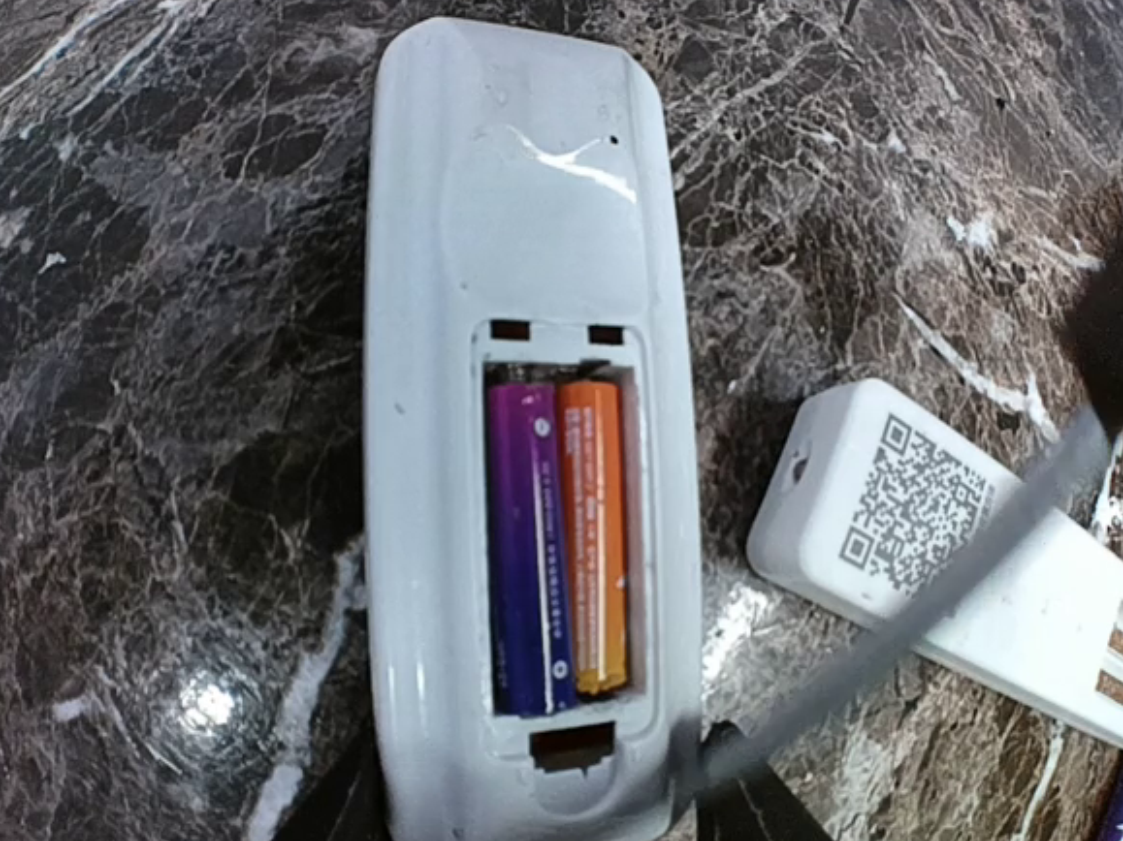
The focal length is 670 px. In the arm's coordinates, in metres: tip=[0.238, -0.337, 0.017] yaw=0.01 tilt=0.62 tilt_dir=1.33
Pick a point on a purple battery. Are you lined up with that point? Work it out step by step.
Purple battery: pixel (530, 603)
Going straight down, the gripper lands at: (548, 759)
Error right in the image ≈ -0.005 m
Error up in the image ≈ 0.027 m
Image right, in the arm's axes = (cos(yaw), sin(yaw)) = (cos(0.01), sin(0.01)) = (1.000, 0.010)
Image up, in the arm's axes = (-sin(yaw), cos(yaw)) = (-0.010, 1.000)
Move = error right * image right + error up * image up = -0.005 * (1.000, 0.010) + 0.027 * (-0.010, 1.000) = (-0.005, 0.027) m
Target = tip + move = (0.238, -0.337) + (-0.005, 0.027) = (0.233, -0.310) m
Length of the move = sqrt((-0.005)^2 + 0.027^2) = 0.027 m
Lined up (within 0.02 m)? 0.027 >= 0.02, so no
